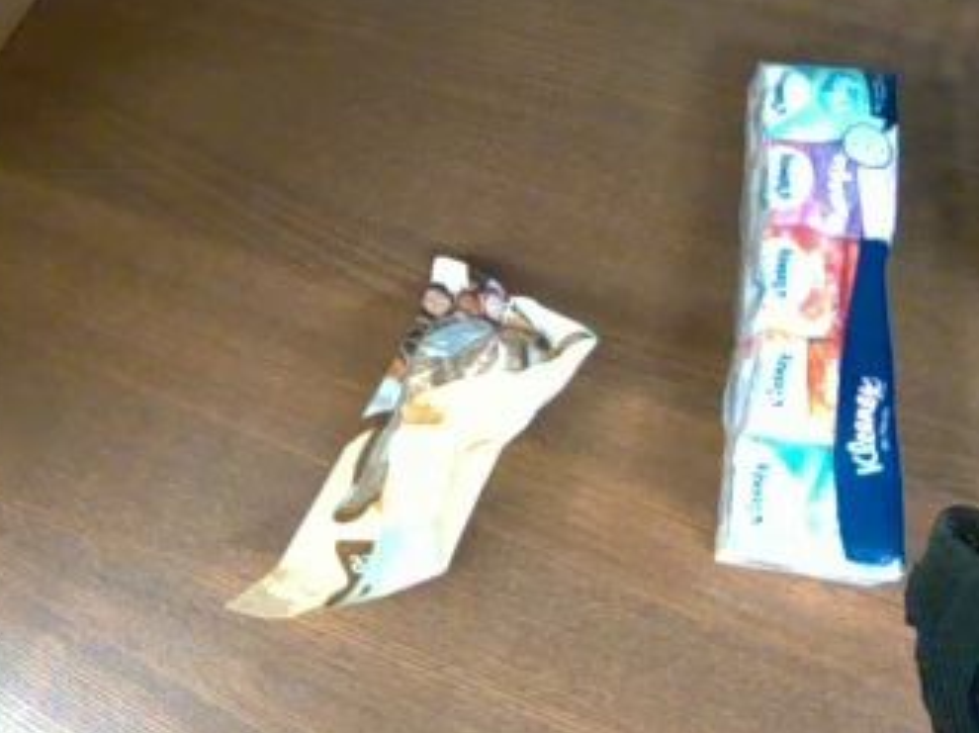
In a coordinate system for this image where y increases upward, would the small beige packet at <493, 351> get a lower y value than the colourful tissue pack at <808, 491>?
no
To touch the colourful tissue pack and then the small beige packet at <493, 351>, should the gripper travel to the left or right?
left
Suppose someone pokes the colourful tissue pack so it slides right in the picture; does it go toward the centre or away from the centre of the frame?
away from the centre
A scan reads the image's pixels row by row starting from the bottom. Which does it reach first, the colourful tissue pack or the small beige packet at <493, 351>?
the colourful tissue pack
